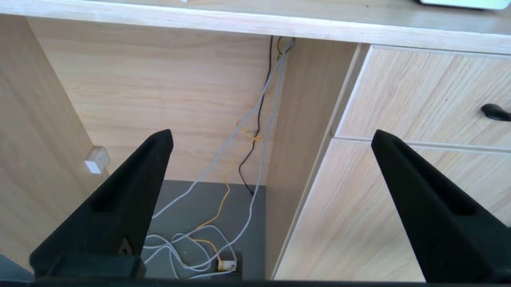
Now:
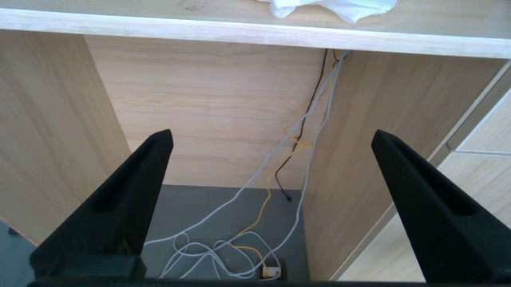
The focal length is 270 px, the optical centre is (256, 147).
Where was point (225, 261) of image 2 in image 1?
[181, 254]
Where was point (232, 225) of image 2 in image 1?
[193, 218]
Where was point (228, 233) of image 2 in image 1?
[188, 227]
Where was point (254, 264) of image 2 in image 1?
[210, 257]
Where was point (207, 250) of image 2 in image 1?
[165, 243]
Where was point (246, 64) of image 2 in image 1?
[195, 56]
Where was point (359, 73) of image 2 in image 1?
[296, 66]
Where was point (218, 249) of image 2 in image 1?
[176, 241]
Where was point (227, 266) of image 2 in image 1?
[182, 259]
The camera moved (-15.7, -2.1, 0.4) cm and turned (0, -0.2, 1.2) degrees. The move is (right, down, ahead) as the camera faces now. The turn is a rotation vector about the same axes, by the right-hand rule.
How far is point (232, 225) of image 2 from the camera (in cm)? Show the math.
Match in image 1: (193, 218)
Lens distortion: small
Corrected for the turn = (193, 218) rotated by (0, 0.2, -1.2) degrees = (195, 219)
Parallax in x = 195 - 232 = -37 px
Pixels from centre = 195 - 256 = -61 px
Depth = (focal length * move right - pixels from centre * move ahead) / parallax = (270 * (-15.7) - (-61) * 0.4) / (-37) = (-4239 - (-24.4)) / (-37) = -4214.6 / (-37) = 113.9 cm
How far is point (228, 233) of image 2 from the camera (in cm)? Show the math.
Match in image 1: (188, 227)
Lens distortion: small
Corrected for the turn = (188, 227) rotated by (0, 0.2, -1.2) degrees = (191, 228)
Parallax in x = 191 - 228 = -37 px
Pixels from centre = 191 - 256 = -65 px
Depth = (focal length * move right - pixels from centre * move ahead) / parallax = (270 * (-15.7) - (-65) * 0.4) / (-37) = (-4239 - (-26)) / (-37) = -4213 / (-37) = 113.9 cm
